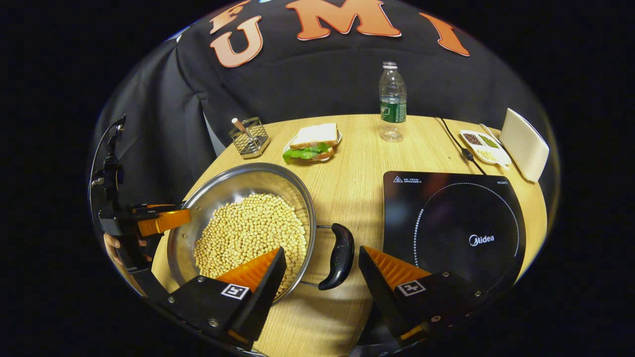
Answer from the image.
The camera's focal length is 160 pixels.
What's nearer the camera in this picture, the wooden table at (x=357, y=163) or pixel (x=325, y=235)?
pixel (x=325, y=235)

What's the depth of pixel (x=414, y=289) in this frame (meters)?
0.058 m

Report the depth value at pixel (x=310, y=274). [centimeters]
19.5 cm

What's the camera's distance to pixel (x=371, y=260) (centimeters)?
11.2 cm

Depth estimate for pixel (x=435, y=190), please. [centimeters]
18.5 cm

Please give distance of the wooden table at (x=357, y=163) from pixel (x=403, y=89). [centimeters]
22.2 cm

